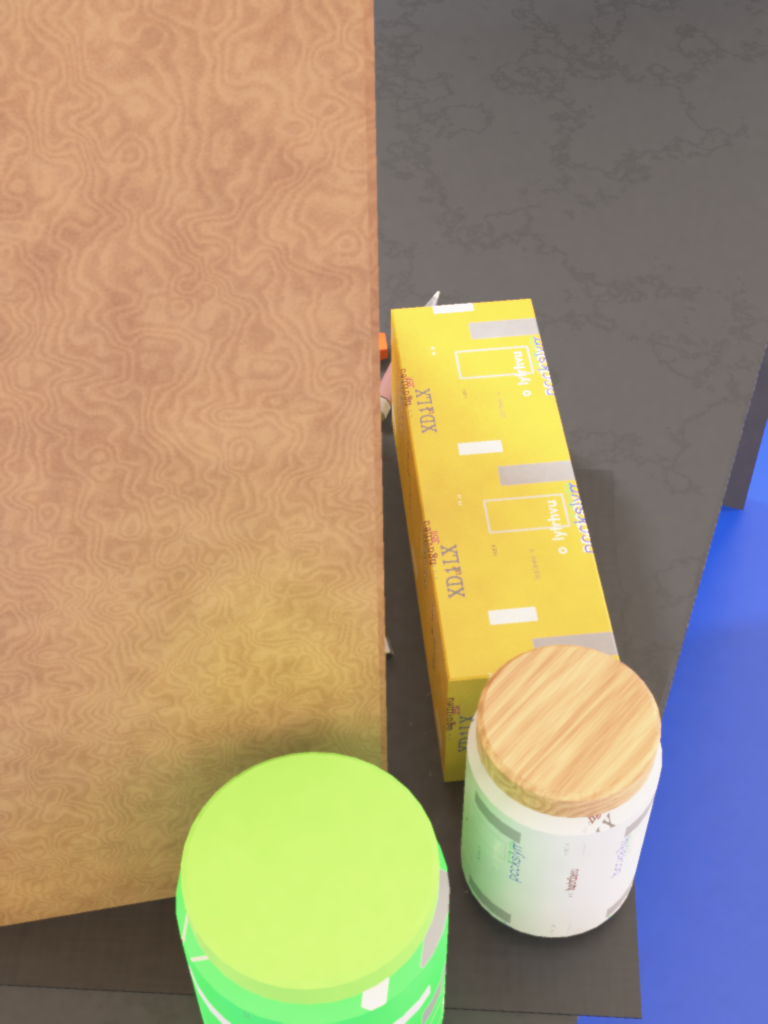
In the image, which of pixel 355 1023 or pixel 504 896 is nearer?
pixel 355 1023

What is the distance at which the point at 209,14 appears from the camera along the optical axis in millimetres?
295

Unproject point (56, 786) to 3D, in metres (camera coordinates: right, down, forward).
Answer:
(-0.109, 0.091, 0.497)

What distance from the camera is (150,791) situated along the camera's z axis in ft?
1.674

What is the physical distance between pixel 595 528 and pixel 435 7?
0.446 metres

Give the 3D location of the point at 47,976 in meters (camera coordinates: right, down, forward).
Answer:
(-0.124, 0.171, 0.551)

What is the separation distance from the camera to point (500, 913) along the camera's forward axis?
1.811ft

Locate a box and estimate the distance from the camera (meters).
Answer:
[487,504], 0.599 meters

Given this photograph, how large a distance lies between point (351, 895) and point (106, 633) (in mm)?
108

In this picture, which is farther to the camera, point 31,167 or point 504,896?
point 504,896

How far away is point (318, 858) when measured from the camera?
458mm

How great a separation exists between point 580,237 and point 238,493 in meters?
0.466

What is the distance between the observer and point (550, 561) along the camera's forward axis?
580 mm

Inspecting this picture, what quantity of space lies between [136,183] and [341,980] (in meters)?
0.239

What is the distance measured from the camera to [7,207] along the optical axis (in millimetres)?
321

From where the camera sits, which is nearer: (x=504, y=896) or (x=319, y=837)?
(x=319, y=837)

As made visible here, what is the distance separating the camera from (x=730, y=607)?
158.1 cm

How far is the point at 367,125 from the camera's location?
331 mm
